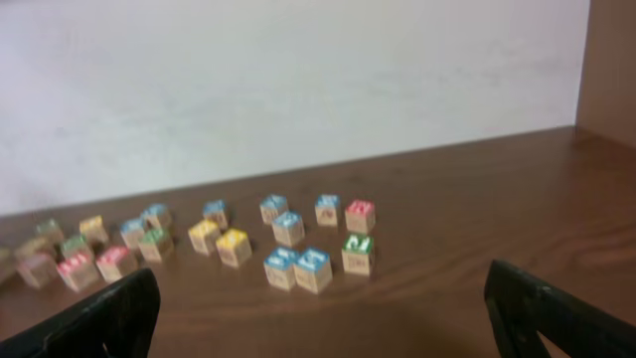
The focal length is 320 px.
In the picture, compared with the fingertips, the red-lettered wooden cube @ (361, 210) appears higher.
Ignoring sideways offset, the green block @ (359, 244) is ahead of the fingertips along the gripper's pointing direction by 224 mm.
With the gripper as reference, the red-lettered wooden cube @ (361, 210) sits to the right.
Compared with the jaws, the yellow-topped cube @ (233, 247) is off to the left.
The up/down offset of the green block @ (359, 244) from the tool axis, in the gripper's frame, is 145 mm down.
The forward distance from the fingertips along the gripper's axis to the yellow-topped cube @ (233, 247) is 246 mm.
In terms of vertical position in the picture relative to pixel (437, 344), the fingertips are further up.
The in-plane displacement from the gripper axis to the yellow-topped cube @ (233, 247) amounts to 100 mm to the left and 166 mm down.
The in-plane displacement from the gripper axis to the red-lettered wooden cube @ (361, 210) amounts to 58 mm to the right and 141 mm down.
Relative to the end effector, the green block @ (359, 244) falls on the right.
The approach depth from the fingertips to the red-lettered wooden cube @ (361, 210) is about 290 mm.
